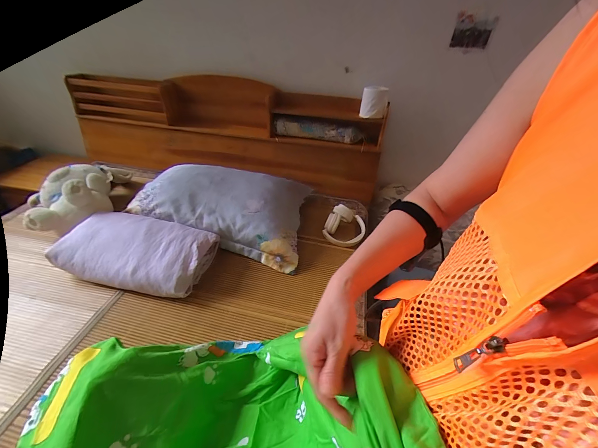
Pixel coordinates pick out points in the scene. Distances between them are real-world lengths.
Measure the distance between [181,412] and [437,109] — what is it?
1.415 m

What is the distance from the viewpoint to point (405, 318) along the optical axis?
27.2 cm

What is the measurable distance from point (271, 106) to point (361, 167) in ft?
1.513

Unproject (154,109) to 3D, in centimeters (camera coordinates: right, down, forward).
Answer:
(-66.6, -52.6, 118.9)

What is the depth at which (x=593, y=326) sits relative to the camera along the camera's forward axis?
0.142m

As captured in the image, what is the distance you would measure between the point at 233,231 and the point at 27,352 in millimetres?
590

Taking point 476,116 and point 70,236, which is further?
point 476,116

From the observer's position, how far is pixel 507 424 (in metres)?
0.166

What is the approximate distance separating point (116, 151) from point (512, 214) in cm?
160.8

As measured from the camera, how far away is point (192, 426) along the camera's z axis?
0.486 metres

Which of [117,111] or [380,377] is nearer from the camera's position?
[380,377]

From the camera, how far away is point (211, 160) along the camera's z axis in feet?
4.196

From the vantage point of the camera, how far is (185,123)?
1.193 metres

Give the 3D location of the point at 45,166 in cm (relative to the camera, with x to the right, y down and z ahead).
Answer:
(-140.7, -32.3, 144.0)

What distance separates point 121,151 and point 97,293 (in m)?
0.846

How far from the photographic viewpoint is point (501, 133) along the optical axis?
0.834ft

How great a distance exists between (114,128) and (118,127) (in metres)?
0.021

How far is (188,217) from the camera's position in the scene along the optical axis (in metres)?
0.907

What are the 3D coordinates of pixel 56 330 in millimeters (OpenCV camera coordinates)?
(-638, 282, 682)

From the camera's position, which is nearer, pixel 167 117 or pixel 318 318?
pixel 318 318

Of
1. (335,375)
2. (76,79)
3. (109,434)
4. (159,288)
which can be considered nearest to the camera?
(335,375)

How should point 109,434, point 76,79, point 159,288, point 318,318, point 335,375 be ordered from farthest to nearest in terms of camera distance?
point 76,79 > point 159,288 > point 109,434 > point 318,318 > point 335,375

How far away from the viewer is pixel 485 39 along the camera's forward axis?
95.7cm
